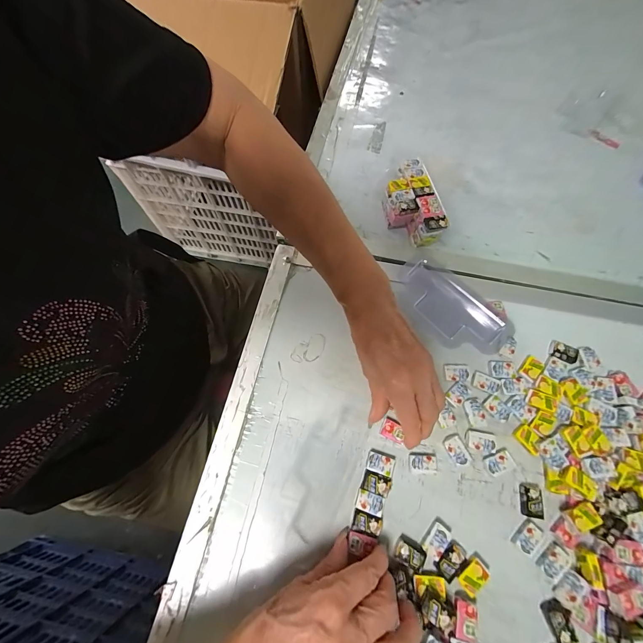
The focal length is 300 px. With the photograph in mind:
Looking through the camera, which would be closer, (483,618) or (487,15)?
(483,618)

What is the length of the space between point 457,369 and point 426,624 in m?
0.216

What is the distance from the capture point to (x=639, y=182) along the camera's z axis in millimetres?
427

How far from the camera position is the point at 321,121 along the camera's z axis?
477 millimetres

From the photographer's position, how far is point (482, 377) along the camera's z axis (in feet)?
1.061

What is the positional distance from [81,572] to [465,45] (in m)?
1.428

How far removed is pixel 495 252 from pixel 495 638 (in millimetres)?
384

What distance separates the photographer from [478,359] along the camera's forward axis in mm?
331

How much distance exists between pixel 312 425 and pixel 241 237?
839 millimetres

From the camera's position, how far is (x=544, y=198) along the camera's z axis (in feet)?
1.398

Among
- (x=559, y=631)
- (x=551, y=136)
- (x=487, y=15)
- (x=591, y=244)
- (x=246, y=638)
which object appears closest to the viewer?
(x=246, y=638)

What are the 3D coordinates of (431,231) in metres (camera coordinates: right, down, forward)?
(0.133, -0.109, 0.364)

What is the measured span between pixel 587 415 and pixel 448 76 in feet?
1.918

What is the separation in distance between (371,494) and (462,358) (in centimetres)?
16.8

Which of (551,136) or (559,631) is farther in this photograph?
(551,136)

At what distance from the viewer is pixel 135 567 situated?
808 mm

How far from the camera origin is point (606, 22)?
602mm

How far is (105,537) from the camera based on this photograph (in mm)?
862

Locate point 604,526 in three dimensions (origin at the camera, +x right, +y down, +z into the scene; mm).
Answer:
(245, 177, 267)

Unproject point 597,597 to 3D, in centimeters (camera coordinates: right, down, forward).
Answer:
(22.9, 23.0, 25.9)

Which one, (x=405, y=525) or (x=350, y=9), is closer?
(x=405, y=525)

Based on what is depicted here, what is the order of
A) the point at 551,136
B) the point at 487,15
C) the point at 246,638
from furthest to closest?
the point at 487,15 > the point at 551,136 > the point at 246,638

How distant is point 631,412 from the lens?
11.87 inches
